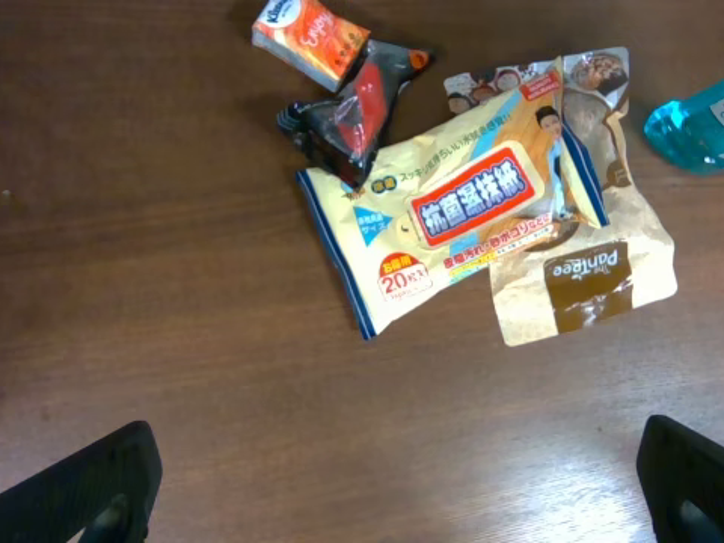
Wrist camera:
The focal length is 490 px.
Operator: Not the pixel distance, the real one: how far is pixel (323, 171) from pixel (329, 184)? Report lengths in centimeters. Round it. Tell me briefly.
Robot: Just about 1 cm.
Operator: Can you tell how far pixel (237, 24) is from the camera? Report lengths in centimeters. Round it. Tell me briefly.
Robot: Approximately 39 cm.
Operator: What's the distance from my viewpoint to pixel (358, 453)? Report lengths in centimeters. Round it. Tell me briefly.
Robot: Somewhere near 38 cm.
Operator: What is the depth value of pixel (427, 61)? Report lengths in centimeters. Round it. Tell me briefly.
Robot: Looks like 38 cm.
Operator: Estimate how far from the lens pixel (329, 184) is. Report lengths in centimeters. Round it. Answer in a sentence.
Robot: Its depth is about 37 cm.
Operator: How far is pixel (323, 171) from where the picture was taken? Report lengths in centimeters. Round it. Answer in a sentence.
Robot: I'd say 37 cm.
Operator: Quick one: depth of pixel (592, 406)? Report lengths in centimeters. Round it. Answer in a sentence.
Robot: It's roughly 40 cm from the lens.
